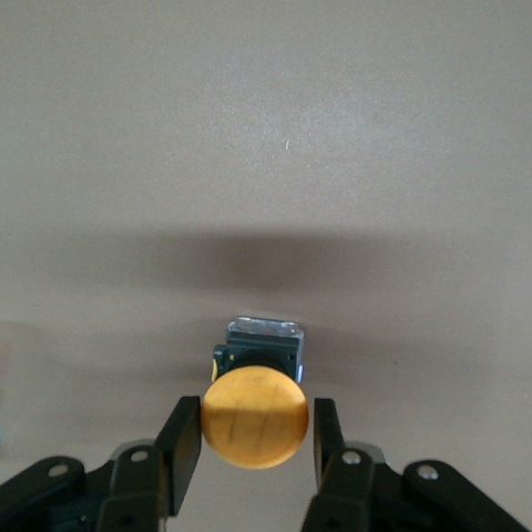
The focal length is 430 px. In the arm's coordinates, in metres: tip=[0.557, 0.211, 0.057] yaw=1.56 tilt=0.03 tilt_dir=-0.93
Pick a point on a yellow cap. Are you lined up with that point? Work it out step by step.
Yellow cap: at (254, 409)
Where the gripper would land: (259, 423)
Error right in the picture: about -0.001 m
Error up in the picture: about 0.013 m
Picture right, in the arm's axes = (cos(yaw), sin(yaw)) = (cos(1.56), sin(1.56)) = (0.011, 1.000)
Picture up, in the arm's axes = (-sin(yaw), cos(yaw)) = (-1.000, 0.011)
Move = error right * picture right + error up * picture up = -0.001 * (0.011, 1.000) + 0.013 * (-1.000, 0.011) = (-0.013, -0.001) m
Target = tip + move = (0.557, 0.211) + (-0.013, -0.001) = (0.544, 0.210) m
Length of the move = sqrt((-0.013)^2 + (-0.001)^2) = 0.013 m
Lined up (within 0.02 m)? 0.013 < 0.02, so yes
